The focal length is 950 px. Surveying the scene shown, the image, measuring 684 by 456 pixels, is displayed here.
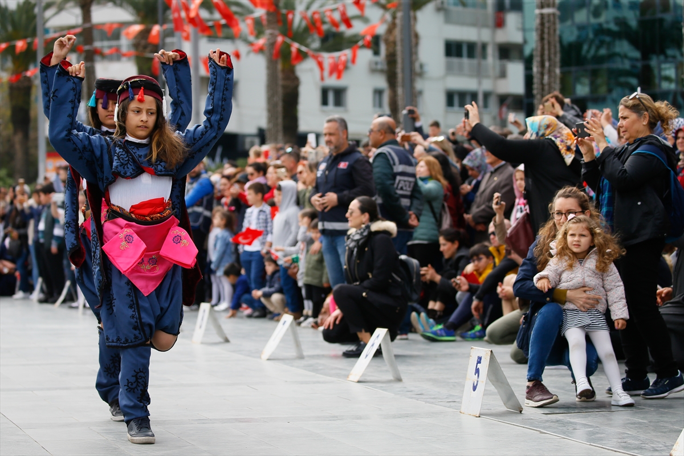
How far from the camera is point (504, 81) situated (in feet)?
194

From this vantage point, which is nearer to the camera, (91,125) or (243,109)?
(91,125)

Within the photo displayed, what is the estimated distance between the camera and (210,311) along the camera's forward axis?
33.7 feet

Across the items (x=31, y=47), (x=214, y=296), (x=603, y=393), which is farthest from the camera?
(x=31, y=47)

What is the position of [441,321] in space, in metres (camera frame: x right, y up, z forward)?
(1.16, -1.09, 11.06)

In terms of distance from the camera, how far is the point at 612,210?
22.9 feet

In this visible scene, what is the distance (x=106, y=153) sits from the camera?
5.38m

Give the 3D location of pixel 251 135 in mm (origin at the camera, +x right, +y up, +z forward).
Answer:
(-4937, 5031, 51844)

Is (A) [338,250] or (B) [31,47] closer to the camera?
(A) [338,250]

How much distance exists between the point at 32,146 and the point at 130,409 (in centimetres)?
5218

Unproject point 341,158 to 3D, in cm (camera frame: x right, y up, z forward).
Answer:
(0, 78, 1054)

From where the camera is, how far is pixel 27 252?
18422 mm

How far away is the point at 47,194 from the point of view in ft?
54.3

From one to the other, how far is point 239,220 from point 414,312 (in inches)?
172

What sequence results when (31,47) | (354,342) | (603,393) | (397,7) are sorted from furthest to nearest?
(31,47) > (397,7) > (354,342) > (603,393)

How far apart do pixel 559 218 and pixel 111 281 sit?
3171mm

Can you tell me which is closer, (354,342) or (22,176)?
(354,342)

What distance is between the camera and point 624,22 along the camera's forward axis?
36125mm

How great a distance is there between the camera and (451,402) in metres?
6.57

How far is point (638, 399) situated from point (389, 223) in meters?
3.15

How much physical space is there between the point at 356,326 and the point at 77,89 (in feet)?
13.9

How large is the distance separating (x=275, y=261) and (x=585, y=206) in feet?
21.6

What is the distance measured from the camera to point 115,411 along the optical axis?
5934 millimetres
